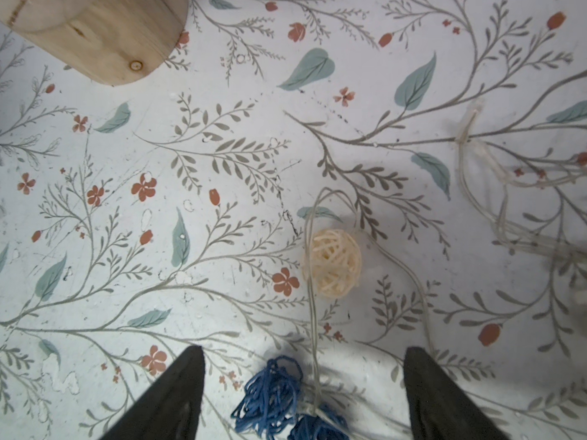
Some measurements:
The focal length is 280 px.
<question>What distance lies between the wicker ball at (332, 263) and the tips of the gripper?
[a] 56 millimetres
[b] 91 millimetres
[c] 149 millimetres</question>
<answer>[a]</answer>
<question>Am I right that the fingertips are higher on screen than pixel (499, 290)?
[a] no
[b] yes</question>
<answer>[a]</answer>
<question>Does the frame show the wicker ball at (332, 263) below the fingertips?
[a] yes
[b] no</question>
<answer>[b]</answer>
